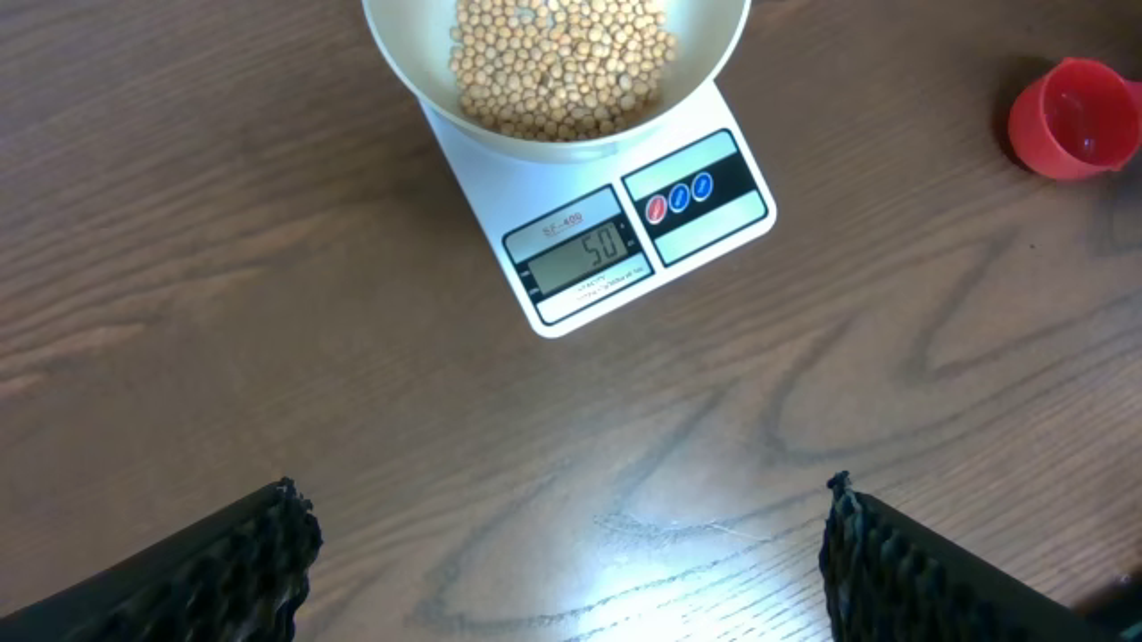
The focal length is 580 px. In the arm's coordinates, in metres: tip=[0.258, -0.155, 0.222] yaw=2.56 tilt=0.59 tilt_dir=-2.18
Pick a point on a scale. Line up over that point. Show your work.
Scale: pixel (604, 225)
Where the gripper would land: (563, 438)
Gap right in the picture ≈ 0.020 m
Gap up in the picture ≈ 0.116 m
Picture right, in the arm's axes = (cos(yaw), sin(yaw)) = (cos(2.56), sin(2.56)) = (-0.836, 0.549)
Picture up, in the arm's axes = (-sin(yaw), cos(yaw)) = (-0.549, -0.836)
Move = gap right × picture right + gap up × picture up = 0.020 × (-0.836, 0.549) + 0.116 × (-0.549, -0.836) = (-0.080, -0.086) m
Target = tip + move = (0.258, -0.155) + (-0.080, -0.086) = (0.178, -0.241) m
Distance to move = √((-0.080)² + (-0.086)²) = 0.117 m
Lined up to begin with (within 0.02 m)? 0.117 ≥ 0.02, so no
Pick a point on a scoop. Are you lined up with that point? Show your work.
Scoop: pixel (1076, 113)
Where the gripper would land: (563, 438)
Gap right in the picture ≈ 0.297 m
Gap up in the picture ≈ 0.191 m
Picture right, in the arm's axes = (cos(yaw), sin(yaw)) = (cos(2.56), sin(2.56)) = (-0.836, 0.549)
Picture up, in the arm's axes = (-sin(yaw), cos(yaw)) = (-0.549, -0.836)
Move = gap right × picture right + gap up × picture up = 0.297 × (-0.836, 0.549) + 0.191 × (-0.549, -0.836) = (-0.353, 0.003) m
Target = tip + move = (0.258, -0.155) + (-0.353, 0.003) = (-0.095, -0.152) m
Distance to move = √((-0.353)² + 0.003²) = 0.353 m
Lined up (within 0.02 m)? 0.353 ≥ 0.02, so no
